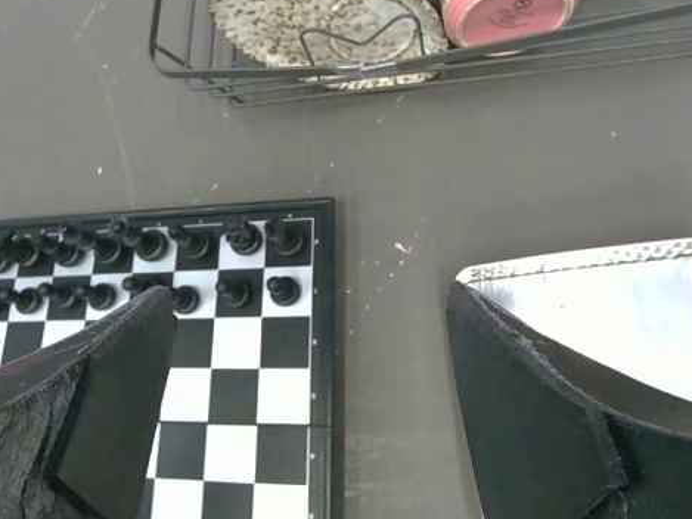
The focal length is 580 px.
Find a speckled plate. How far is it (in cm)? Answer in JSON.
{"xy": [278, 0], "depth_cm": 39.5}
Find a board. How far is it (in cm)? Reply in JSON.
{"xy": [242, 475], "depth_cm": 37.4}
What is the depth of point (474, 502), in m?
0.357
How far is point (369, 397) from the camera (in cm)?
39.2
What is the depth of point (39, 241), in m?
0.457
